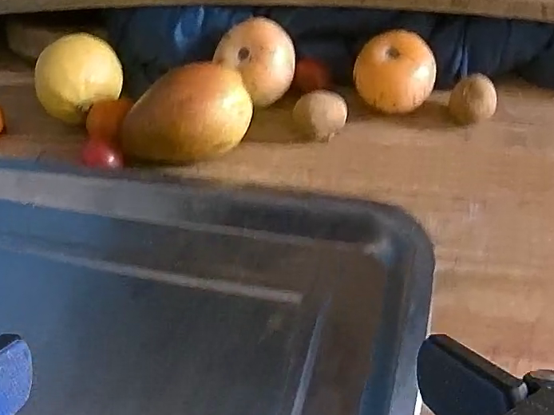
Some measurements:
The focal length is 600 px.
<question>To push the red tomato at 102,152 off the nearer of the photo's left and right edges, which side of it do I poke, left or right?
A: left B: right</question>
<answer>B</answer>
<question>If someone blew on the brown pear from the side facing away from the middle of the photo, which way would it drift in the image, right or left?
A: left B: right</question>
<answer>B</answer>
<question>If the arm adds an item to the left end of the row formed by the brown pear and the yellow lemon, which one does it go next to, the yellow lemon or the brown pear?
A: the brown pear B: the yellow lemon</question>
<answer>B</answer>
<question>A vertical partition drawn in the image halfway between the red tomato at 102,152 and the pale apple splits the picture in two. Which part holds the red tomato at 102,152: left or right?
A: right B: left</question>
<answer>B</answer>
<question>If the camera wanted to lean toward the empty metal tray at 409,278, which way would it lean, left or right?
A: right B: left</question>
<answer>A</answer>
